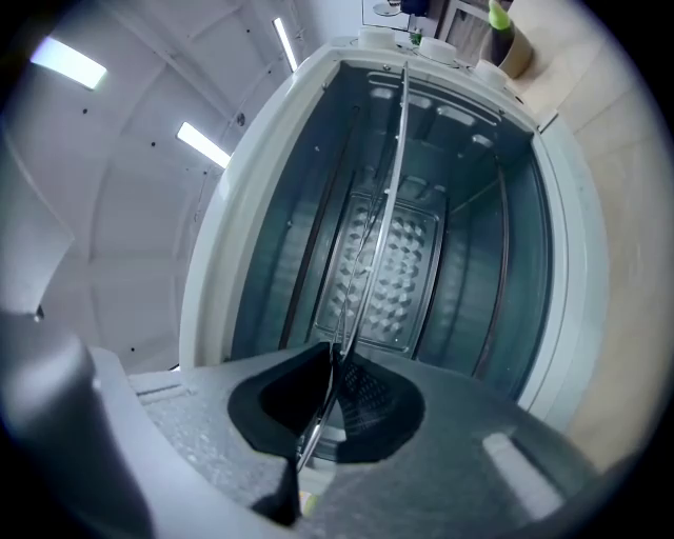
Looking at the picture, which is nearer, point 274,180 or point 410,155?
point 274,180

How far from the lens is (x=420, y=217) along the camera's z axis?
0.302m

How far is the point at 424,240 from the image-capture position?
0.977 ft

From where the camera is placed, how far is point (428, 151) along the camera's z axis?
16.8 centimetres

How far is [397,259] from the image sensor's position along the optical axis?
0.302 m

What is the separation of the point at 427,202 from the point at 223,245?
33.8 centimetres

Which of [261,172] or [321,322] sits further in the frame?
[321,322]

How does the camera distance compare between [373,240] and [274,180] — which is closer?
[274,180]

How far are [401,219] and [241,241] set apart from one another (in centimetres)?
30.9

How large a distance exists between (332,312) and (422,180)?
293 millimetres

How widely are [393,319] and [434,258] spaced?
0.145m

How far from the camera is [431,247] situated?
29.4 cm

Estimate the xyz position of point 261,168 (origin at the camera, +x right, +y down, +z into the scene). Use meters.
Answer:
(-0.039, -0.051, 0.073)

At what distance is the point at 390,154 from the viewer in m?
0.200

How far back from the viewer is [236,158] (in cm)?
6.9

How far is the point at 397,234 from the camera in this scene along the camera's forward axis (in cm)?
30.5

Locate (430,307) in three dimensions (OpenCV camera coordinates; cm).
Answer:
(16.4, 7.2, 24.6)
